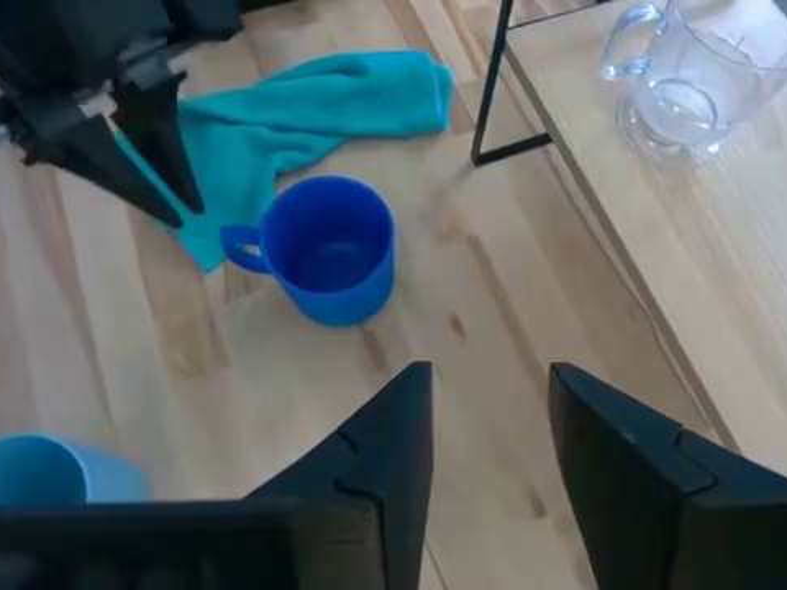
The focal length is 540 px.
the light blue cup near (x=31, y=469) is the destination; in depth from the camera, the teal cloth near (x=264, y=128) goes closer
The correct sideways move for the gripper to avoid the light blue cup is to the right.
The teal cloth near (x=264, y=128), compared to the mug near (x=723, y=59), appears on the left side in the image.
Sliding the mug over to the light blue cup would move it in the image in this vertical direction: down.
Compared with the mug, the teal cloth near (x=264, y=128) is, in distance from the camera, farther.
